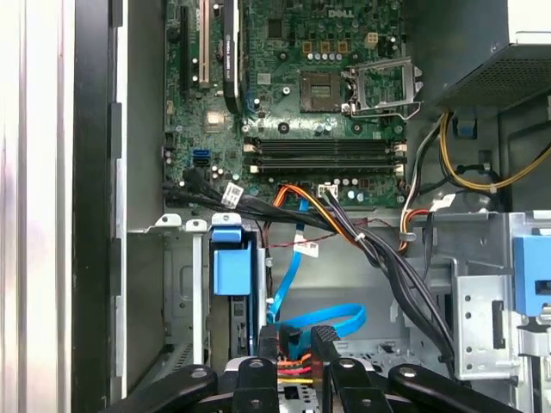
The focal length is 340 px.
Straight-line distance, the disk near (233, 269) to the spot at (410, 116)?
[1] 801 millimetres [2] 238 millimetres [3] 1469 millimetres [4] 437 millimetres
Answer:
2
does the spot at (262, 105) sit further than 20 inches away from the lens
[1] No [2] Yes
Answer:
1
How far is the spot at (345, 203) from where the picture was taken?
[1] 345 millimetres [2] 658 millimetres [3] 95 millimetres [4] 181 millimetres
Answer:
1
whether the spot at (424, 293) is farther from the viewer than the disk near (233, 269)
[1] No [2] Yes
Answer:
2
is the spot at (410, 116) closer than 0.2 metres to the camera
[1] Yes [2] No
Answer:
2
